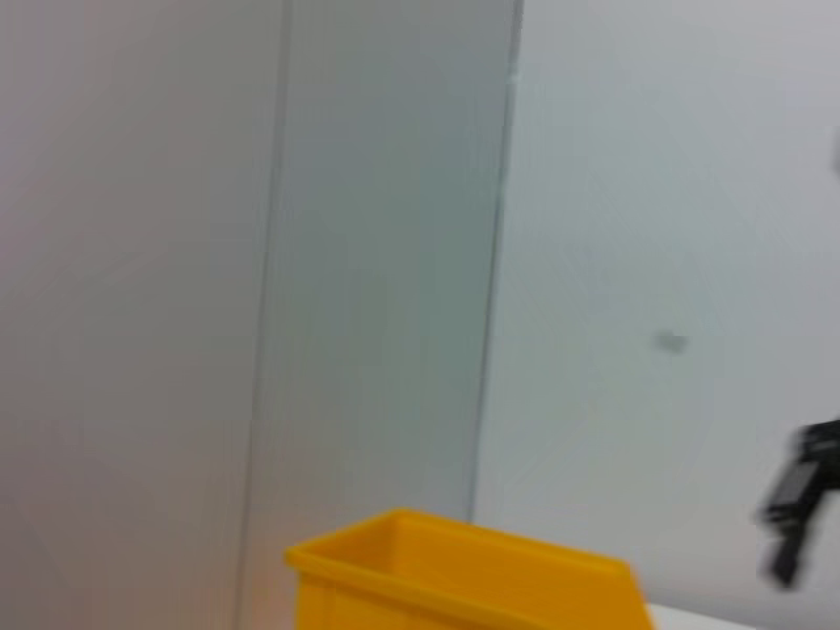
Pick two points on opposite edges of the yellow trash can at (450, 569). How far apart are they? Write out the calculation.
Real span ≈ 21.8 cm
Opposite edges: (294, 569), (630, 569)
Apparent span = 630 - 294 = 336 px
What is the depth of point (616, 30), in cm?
84.6
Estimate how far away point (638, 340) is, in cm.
83.6
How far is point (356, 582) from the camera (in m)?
0.48
